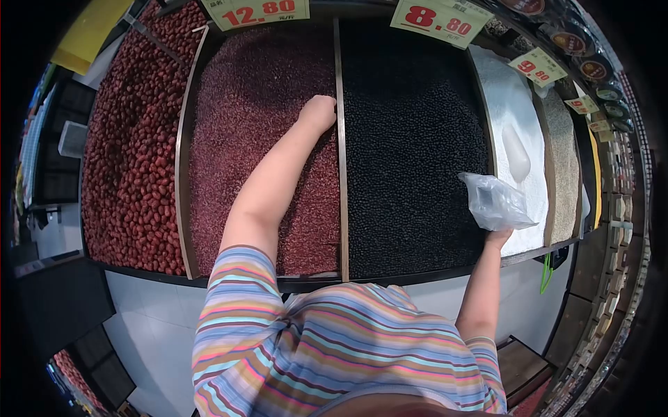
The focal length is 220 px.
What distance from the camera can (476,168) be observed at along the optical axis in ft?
1.435

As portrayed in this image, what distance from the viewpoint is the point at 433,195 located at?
44.6 centimetres

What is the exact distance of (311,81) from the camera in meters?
0.442

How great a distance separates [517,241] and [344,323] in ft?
2.150

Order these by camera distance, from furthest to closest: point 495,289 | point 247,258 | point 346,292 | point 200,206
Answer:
1. point 200,206
2. point 495,289
3. point 346,292
4. point 247,258

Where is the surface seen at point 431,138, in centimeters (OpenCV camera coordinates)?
(20.8, -17.1, 41.9)

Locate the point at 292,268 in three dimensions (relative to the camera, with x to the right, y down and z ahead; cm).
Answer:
(-11.3, 13.0, 51.6)

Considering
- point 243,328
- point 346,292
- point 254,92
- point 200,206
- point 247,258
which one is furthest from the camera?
point 200,206

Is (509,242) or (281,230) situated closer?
(281,230)

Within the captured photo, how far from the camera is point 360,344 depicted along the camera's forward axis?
217mm

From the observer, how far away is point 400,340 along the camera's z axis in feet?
0.757

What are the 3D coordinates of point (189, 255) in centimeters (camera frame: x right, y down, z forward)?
(-37.2, 9.9, 43.8)

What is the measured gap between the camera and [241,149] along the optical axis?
17.16 inches

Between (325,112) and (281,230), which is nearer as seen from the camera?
(325,112)

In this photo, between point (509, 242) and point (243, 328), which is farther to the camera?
point (509, 242)

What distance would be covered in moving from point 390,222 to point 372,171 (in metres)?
0.121

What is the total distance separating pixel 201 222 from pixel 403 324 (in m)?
0.475

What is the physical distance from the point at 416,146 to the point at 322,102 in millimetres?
221

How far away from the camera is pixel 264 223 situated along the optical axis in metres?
0.304

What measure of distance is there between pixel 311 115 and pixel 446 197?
1.112 feet

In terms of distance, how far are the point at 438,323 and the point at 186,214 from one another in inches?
22.73

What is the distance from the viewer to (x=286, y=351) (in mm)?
177

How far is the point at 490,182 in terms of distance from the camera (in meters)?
0.339
